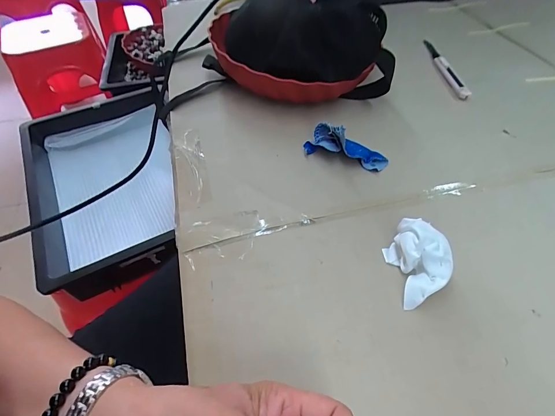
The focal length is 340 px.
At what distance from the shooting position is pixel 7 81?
69.91 inches

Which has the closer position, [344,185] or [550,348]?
[550,348]

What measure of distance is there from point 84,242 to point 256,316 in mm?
487

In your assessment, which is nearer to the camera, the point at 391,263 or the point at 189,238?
the point at 391,263

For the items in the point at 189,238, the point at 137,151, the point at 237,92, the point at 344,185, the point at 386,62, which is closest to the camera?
the point at 189,238

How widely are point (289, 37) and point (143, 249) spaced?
36.5 cm

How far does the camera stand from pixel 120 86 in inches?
31.87

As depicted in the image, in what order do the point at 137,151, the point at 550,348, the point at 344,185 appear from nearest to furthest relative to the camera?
the point at 550,348
the point at 344,185
the point at 137,151

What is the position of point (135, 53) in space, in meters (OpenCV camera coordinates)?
(-0.350, -0.382, 0.851)

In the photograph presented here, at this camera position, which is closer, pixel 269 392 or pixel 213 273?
pixel 269 392

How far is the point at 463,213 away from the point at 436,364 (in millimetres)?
154

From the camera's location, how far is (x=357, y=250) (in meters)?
0.315

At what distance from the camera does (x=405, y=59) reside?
45.9cm

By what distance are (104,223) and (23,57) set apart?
0.992 meters

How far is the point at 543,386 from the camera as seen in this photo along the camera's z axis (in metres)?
0.240

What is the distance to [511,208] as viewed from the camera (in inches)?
13.57

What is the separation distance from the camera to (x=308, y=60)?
409mm

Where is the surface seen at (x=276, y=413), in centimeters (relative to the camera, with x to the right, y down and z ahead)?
(0.0, 11.3, 18.9)

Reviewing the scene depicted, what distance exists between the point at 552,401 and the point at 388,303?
0.394ft

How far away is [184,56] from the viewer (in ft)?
1.841

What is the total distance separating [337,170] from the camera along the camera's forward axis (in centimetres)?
37.9

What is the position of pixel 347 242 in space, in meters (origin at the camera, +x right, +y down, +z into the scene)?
(0.065, 0.033, 0.321)

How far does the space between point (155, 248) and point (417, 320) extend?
0.411 m
